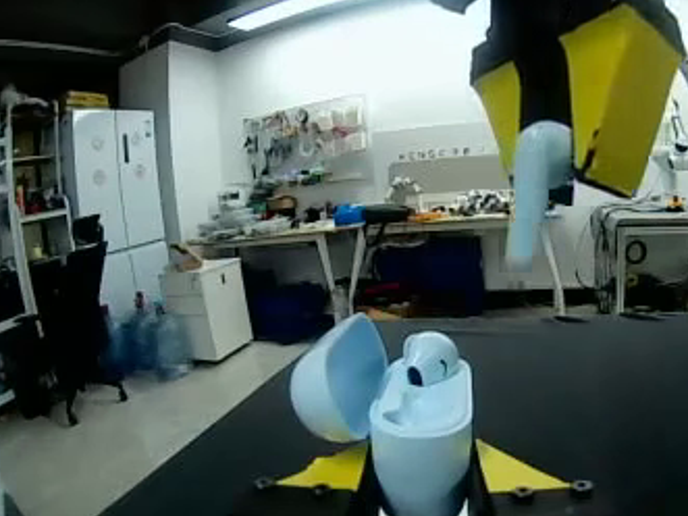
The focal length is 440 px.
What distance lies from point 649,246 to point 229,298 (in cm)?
274.9

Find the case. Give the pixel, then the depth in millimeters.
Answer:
(420, 427), 87 millimeters

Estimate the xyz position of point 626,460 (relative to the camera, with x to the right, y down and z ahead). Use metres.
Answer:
(0.215, 0.160, 0.263)

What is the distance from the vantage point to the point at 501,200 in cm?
259.3

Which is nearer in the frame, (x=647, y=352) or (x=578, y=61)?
(x=578, y=61)

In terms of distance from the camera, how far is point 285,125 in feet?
11.71

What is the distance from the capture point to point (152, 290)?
3.29m

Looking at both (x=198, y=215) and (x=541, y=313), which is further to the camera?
(x=198, y=215)

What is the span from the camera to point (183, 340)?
8.748ft

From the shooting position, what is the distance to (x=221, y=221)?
3.49 meters

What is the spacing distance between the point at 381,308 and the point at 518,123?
2.66 m

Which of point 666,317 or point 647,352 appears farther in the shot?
point 666,317

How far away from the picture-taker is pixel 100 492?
1434mm

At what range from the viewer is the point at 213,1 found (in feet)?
10.36

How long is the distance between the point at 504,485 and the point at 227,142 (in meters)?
4.12

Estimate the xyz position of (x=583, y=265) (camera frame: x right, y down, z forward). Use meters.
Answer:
(1.609, 0.038, 2.660)

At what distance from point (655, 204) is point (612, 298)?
0.63 metres

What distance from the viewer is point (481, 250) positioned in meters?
2.90
